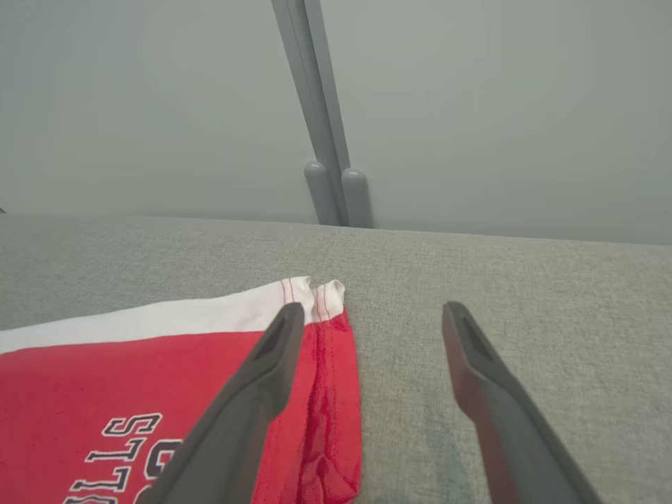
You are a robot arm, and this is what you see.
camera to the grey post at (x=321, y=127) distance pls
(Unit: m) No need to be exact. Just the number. 0.51
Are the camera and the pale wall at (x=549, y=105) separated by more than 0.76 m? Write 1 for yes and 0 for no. 0
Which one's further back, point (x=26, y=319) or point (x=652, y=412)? point (x=26, y=319)
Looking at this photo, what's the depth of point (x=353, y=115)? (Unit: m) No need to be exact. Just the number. 0.46
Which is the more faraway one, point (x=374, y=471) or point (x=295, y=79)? point (x=295, y=79)
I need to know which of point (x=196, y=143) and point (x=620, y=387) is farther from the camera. point (x=196, y=143)
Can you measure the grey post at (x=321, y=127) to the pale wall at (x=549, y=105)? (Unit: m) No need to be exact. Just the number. 0.29
